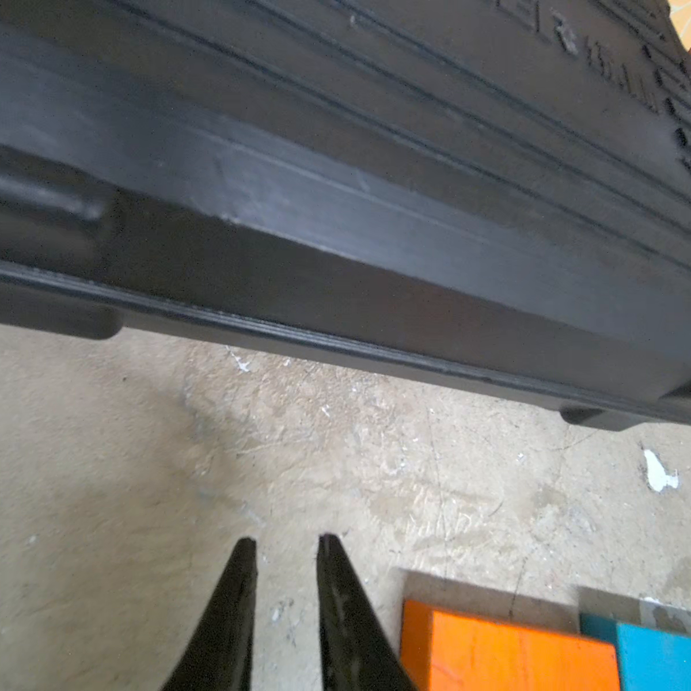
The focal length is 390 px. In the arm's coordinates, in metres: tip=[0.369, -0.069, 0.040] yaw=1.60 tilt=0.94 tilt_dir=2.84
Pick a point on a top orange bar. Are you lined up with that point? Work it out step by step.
Top orange bar: pixel (502, 652)
Where the gripper would land if lowered vertically: (254, 550)
Gap right in the picture ≈ 0.083 m
Gap up in the picture ≈ -0.030 m
Picture right, in the arm's axes = (cos(yaw), sin(yaw)) = (cos(1.60), sin(1.60)) = (-0.029, 1.000)
Picture up, in the arm's axes = (-sin(yaw), cos(yaw)) = (-1.000, -0.029)
Move = gap right × picture right + gap up × picture up = 0.083 × (-0.029, 1.000) + (-0.030) × (-1.000, -0.029) = (0.028, 0.084) m
Goal = tip + move = (0.369, -0.069) + (0.028, 0.084) = (0.397, 0.015) m
Length of the move = √(0.028² + 0.084²) = 0.089 m
Lined up (within 0.02 m)? 0.089 ≥ 0.02, so no
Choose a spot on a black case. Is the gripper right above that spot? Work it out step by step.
Black case: pixel (342, 239)
Where the gripper would land if lowered vertically: (254, 550)
Gap right in the picture ≈ -0.007 m, after correcting for the viewing angle (in raw pixels, the point is right of the landing spot)
Gap up in the picture ≈ 0.057 m
Picture right, in the arm's axes = (cos(yaw), sin(yaw)) = (cos(1.60), sin(1.60)) = (-0.029, 1.000)
Picture up, in the arm's axes = (-sin(yaw), cos(yaw)) = (-1.000, -0.029)
Move = gap right × picture right + gap up × picture up = -0.007 × (-0.029, 1.000) + 0.057 × (-1.000, -0.029) = (-0.057, -0.009) m
Goal = tip + move = (0.369, -0.069) + (-0.057, -0.009) = (0.312, -0.078) m
Length of the move = √((-0.057)² + (-0.009)²) = 0.058 m
Lined up (within 0.02 m)? 0.058 ≥ 0.02, so no
